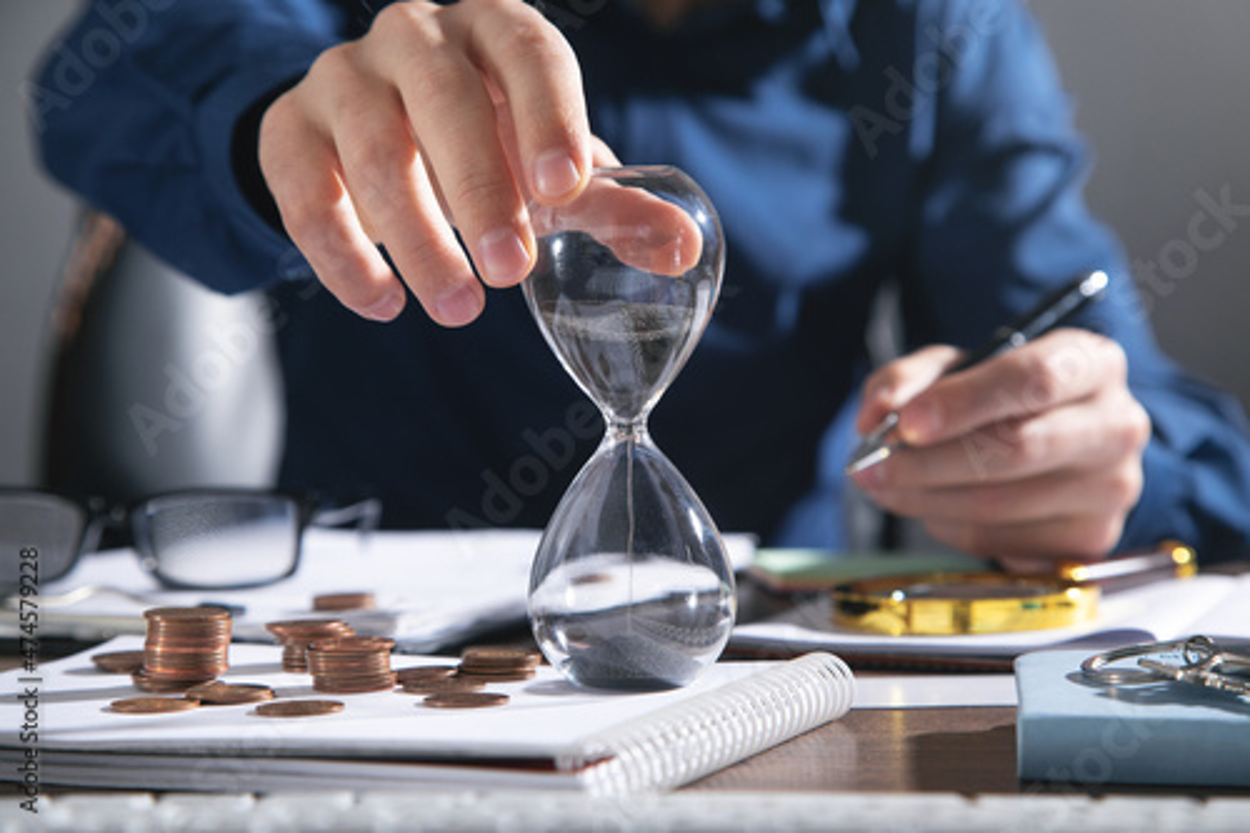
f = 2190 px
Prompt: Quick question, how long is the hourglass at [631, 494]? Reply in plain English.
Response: The estimated length of the hourglass at [631, 494] is 127 mm.

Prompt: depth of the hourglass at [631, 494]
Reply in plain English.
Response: The depth of the hourglass at [631, 494] is 539 mm.

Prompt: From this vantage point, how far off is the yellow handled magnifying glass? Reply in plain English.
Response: The scene depth at the yellow handled magnifying glass is 634 mm.

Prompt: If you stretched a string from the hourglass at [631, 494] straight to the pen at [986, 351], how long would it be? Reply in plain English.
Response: The segment joining the hourglass at [631, 494] and the pen at [986, 351] has a length of 252 mm.

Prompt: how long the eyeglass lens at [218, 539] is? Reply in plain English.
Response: From one end to the other, the eyeglass lens at [218, 539] is roughly 53 mm.

